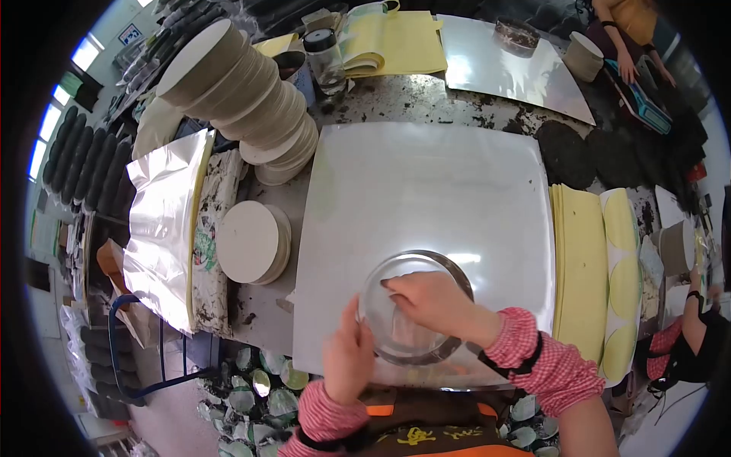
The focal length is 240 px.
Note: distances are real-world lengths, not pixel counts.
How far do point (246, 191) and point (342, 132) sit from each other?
277 mm

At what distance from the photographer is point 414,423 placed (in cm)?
31.2

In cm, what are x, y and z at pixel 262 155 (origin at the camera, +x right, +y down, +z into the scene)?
(-23.4, -16.0, 39.2)

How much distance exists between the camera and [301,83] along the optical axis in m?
0.437

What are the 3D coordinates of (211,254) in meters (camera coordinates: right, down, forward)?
(-0.374, 0.036, 0.412)

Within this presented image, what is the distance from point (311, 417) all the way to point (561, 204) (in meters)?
0.598

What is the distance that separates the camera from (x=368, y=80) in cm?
53.1

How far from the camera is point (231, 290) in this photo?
17.79 inches

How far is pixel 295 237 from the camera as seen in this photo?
45.2 cm

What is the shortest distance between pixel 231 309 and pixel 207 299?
0.065m

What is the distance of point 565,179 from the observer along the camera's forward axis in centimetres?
42.1

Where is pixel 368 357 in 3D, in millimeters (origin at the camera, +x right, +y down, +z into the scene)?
(-19, 155, 276)

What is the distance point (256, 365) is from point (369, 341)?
1120 mm

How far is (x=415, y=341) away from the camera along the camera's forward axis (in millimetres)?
450

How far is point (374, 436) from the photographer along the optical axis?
11.41 inches

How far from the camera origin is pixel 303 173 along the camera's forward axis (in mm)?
488
